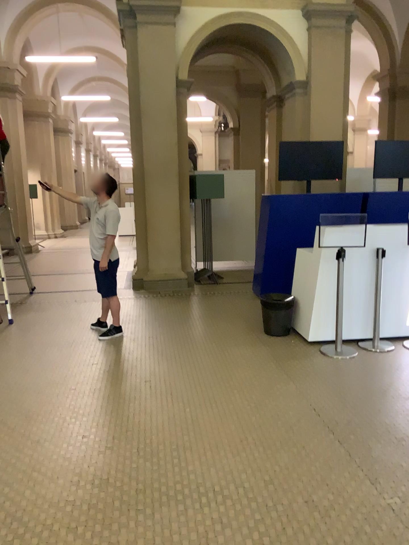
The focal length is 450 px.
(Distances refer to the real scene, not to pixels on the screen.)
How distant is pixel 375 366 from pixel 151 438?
6.98 feet

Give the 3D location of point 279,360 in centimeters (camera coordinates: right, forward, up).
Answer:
(67, 409, -80)

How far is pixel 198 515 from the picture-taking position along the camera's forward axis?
2.15 meters

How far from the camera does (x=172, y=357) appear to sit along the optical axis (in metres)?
4.17

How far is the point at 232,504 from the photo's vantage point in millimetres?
2217

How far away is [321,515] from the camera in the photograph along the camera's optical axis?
6.99ft

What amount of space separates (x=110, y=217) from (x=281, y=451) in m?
2.87

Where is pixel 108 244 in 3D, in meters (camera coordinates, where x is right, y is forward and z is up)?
(-1.00, 4.68, 0.27)

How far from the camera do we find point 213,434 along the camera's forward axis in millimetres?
2859

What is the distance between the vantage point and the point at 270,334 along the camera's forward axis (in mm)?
4684

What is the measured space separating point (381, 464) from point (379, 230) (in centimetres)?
243

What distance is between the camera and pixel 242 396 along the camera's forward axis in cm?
339

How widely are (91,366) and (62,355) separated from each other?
0.45 meters

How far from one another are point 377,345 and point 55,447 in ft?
10.1

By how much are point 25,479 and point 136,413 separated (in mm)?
873

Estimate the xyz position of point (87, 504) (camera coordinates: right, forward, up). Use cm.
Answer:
(-58, 224, -116)

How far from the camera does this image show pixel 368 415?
306 centimetres

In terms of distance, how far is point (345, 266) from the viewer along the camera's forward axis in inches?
166
